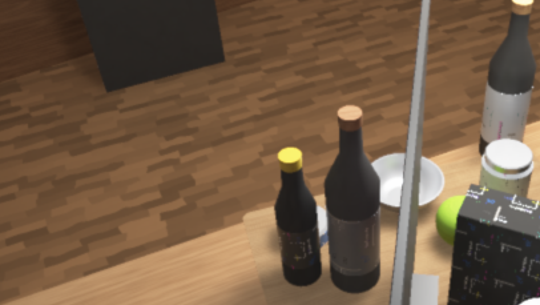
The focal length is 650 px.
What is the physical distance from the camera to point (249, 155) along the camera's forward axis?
251.0 cm

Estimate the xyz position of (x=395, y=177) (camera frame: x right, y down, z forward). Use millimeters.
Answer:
(220, 45, 1120)

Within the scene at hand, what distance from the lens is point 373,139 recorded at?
2507mm

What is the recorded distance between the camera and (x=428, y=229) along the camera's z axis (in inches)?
40.58

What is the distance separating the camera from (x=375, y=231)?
88.5 cm

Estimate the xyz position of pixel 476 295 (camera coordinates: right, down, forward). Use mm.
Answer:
(277, 191, 845)

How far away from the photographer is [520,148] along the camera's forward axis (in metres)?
1.00

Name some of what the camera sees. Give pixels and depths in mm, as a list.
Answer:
- bottle (510,81): 1025 mm

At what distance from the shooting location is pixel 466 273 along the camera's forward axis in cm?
83.1

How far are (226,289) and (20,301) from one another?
310 millimetres

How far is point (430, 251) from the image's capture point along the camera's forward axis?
3.267ft

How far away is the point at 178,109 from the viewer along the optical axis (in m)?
2.80
